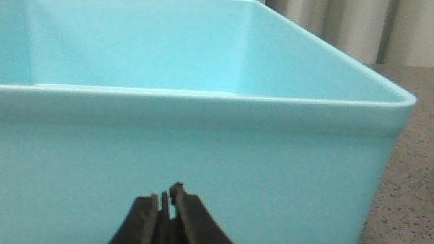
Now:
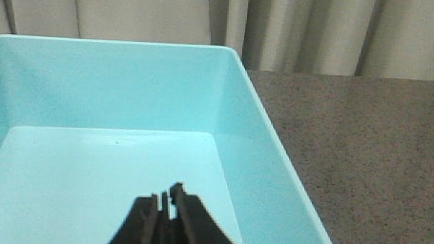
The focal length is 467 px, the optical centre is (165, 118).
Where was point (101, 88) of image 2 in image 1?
[124, 42]
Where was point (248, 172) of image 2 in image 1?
[279, 92]
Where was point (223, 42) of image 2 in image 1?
hidden
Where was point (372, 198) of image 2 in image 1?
[409, 140]
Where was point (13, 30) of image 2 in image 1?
hidden
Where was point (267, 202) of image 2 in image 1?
[303, 99]
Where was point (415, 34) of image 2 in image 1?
out of view
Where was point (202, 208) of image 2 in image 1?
on the gripper
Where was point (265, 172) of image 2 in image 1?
[299, 72]
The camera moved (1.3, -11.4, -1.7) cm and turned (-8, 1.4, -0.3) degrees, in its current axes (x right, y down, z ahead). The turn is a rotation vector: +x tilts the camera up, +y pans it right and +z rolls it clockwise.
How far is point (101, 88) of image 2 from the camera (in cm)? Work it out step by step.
Match in image 1: (124, 42)
Lens distortion: small
Corrected for the turn = (124, 42) rotated by (8, -1.4, 0.3) degrees = (111, -27)
Parallax in y = -27 - 88 = -115 px
Pixels from centre = -27 - 118 = -145 px
Depth = (focal length * move down - pixels from centre * move ahead) / parallax = (467 * (-11.4) - (-145) * (-1.7)) / (-115) = (-5323.8 - 246.5) / (-115) = -5570.3 / (-115) = 48.4 cm
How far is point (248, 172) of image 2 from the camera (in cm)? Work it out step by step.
Match in image 1: (279, 92)
Lens distortion: small
Corrected for the turn = (279, 92) rotated by (8, -1.4, 0.3) degrees = (269, 27)
Parallax in y = 27 - 172 = -145 px
Pixels from centre = 27 - 118 = -91 px
Depth = (focal length * move down - pixels from centre * move ahead) / parallax = (467 * (-11.4) - (-91) * (-1.7)) / (-145) = (-5323.8 - 154.7) / (-145) = -5478.5 / (-145) = 37.8 cm
